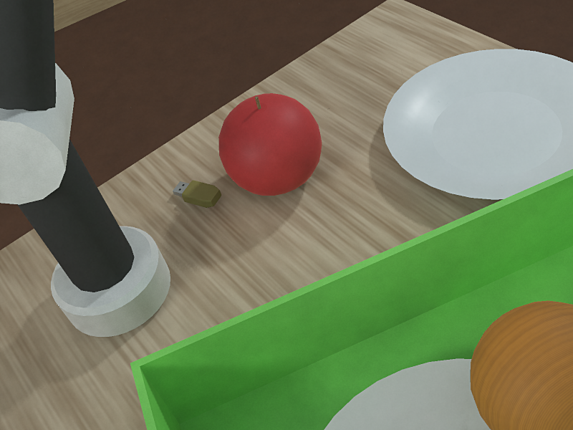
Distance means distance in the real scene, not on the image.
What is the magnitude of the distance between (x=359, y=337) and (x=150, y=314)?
0.153 meters

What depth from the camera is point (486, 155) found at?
0.542 m

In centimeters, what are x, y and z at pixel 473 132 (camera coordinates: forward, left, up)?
(56.2, -15.0, 6.6)

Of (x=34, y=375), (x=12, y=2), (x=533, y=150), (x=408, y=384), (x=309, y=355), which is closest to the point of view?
(x=12, y=2)

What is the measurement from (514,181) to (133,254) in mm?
282

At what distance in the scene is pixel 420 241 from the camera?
409 mm

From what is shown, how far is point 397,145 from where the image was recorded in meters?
0.549

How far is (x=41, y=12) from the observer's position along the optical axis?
0.343m

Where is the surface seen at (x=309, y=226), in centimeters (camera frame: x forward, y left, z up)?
(53.5, -1.7, -0.8)

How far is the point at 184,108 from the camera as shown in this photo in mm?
2104

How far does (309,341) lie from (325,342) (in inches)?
0.52

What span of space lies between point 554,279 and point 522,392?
154 millimetres

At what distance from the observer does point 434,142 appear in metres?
0.562

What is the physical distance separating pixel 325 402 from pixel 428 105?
27.5 centimetres

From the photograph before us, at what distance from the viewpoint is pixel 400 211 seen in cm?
52.7

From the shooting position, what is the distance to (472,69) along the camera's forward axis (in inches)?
23.59

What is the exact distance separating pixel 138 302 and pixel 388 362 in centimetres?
17.6

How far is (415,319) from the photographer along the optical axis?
458 mm

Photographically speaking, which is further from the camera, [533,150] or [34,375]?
[533,150]

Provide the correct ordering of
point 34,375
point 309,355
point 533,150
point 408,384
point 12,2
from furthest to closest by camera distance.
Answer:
point 533,150, point 34,375, point 309,355, point 408,384, point 12,2

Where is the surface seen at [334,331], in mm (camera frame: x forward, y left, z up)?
(436, -30, -73)

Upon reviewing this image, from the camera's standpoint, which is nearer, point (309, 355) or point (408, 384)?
point (408, 384)

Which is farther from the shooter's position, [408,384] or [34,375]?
[34,375]
